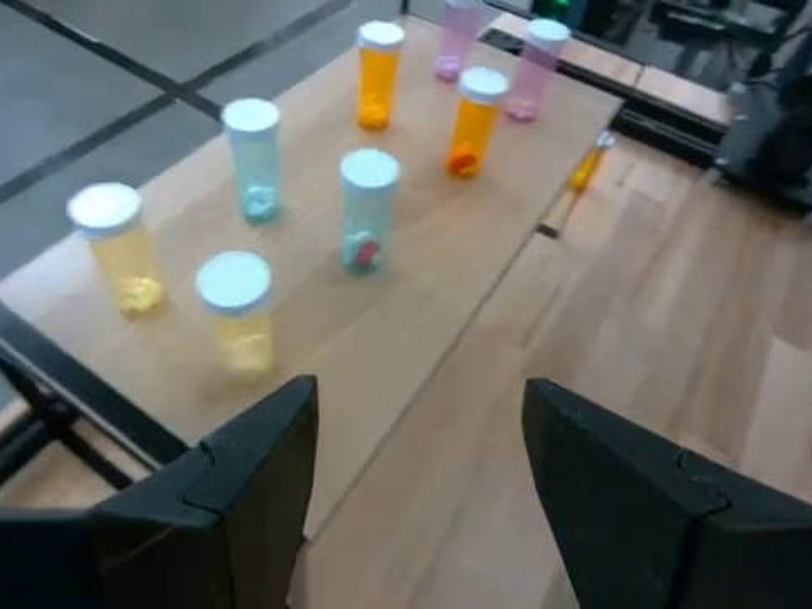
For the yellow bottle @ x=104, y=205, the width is 2.4 centimeters.
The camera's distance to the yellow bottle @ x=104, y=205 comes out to 21.5 centimeters.
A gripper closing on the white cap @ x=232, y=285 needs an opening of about 2.7 centimeters.
